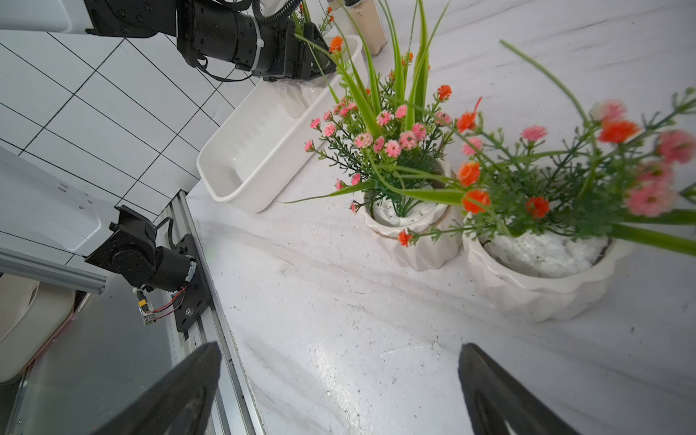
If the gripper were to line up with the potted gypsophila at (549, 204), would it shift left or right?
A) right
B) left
A

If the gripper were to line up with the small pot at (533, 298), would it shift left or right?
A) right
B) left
A

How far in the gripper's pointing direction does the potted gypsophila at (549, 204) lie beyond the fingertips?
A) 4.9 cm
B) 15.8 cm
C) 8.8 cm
A

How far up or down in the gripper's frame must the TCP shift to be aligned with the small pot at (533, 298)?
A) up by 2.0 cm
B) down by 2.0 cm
B

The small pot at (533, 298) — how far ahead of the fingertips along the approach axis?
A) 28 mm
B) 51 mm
B

